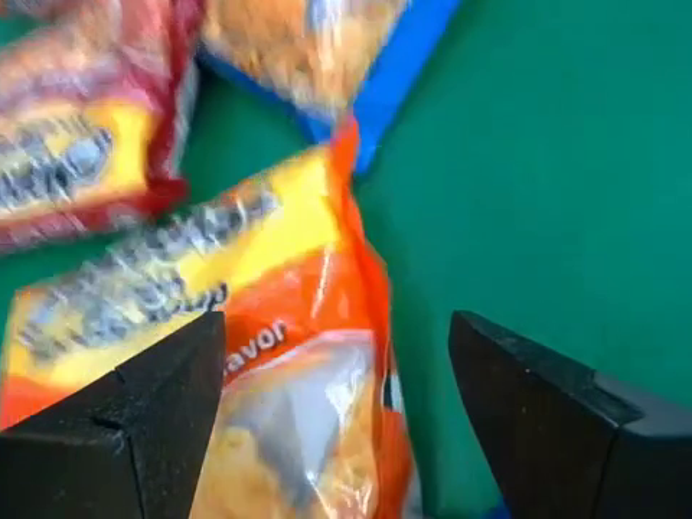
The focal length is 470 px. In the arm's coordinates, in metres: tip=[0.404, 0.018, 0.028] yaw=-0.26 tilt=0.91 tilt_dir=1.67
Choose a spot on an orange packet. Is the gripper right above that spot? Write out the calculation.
Orange packet: at (322, 290)
Spot straight below the gripper: (348, 340)
Offset right in the picture: about -0.003 m
Offset up in the picture: about 0.010 m
Picture right, in the arm's axes = (cos(yaw), sin(yaw)) = (cos(-0.26), sin(-0.26)) = (0.966, -0.257)
Picture up, in the arm's axes = (-sin(yaw), cos(yaw)) = (0.257, 0.966)
Move = offset right * picture right + offset up * picture up = -0.003 * (0.966, -0.257) + 0.010 * (0.257, 0.966) = (0.000, 0.010) m
Target = tip + move = (0.404, 0.018) + (0.000, 0.010) = (0.404, 0.028) m
Length of the move = sqrt(0.000^2 + 0.010^2) = 0.010 m
Lined up (within 0.02 m)? 0.010 < 0.02, so yes
